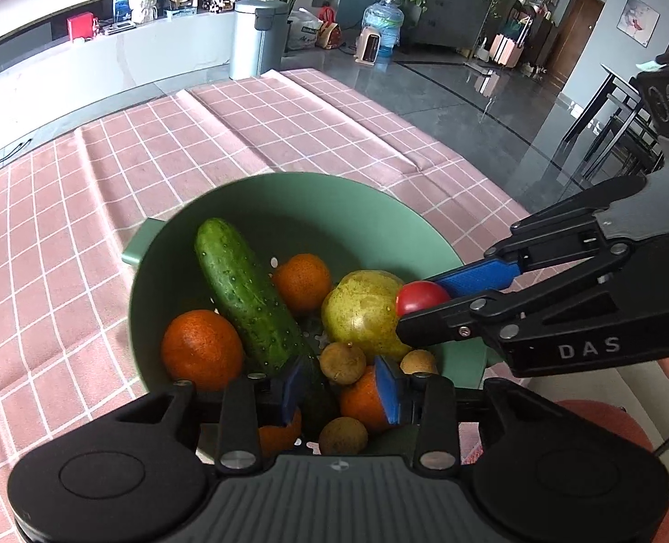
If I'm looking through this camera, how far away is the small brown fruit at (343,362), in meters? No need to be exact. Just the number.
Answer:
0.19
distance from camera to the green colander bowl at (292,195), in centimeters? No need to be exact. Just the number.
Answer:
24
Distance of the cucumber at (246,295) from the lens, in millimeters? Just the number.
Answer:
183
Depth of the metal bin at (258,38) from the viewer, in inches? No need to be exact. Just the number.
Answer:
47
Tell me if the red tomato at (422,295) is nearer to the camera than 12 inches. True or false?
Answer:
True.
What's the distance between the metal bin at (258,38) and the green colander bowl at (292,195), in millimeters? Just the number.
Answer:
1395
